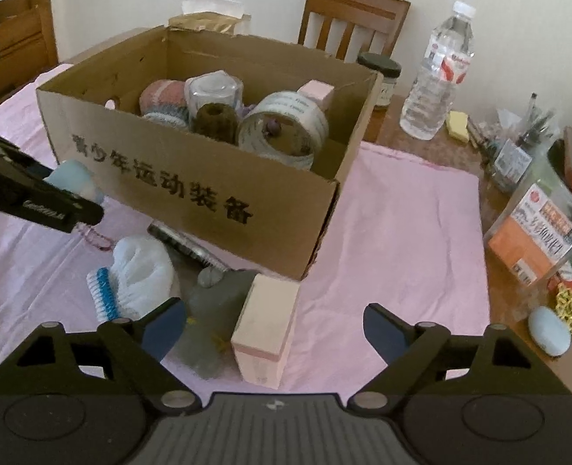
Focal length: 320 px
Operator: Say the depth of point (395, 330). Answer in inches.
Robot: The depth is 4in.
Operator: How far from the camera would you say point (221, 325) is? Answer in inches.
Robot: 7in.
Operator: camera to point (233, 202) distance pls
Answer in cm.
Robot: 22cm from the camera.
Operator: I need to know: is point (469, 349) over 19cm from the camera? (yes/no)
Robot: no
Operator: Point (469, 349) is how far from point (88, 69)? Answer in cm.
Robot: Straight line: 39cm.
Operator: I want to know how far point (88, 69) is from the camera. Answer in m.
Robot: 0.27m.
